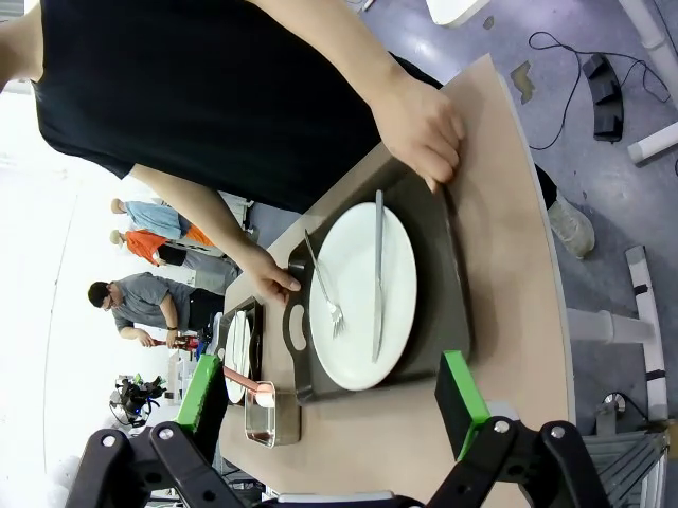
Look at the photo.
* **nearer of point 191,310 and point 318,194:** point 318,194
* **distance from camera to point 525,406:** 29.6 cm
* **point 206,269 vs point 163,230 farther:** point 206,269
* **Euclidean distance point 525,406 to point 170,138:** 59.4 cm
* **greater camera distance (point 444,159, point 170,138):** point 170,138
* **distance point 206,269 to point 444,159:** 542.6 cm
